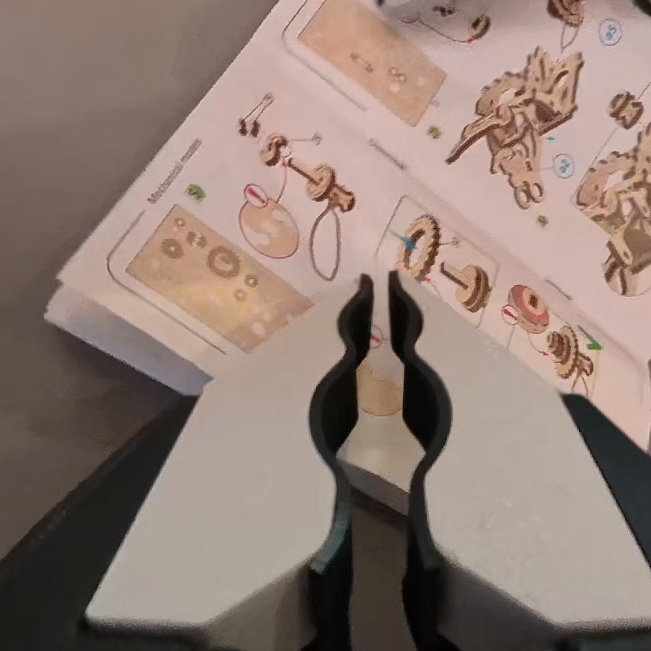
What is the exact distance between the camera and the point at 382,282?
0.544 ft

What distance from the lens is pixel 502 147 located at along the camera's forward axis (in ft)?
0.61

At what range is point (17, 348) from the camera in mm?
135

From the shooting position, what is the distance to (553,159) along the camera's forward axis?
0.623 ft

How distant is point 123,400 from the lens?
14.0 cm

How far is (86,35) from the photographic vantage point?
0.15 metres

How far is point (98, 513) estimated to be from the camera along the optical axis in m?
0.08

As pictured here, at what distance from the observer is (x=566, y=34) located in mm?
193
